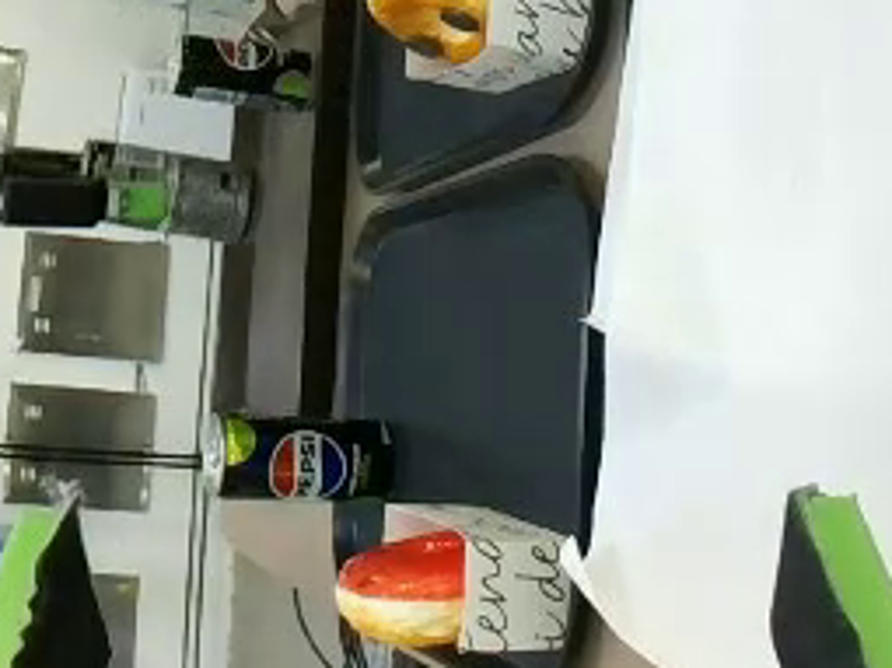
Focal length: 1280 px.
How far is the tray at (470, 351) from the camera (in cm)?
68.6
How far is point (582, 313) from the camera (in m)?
0.56
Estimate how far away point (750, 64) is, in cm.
43.8
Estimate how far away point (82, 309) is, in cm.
349.7
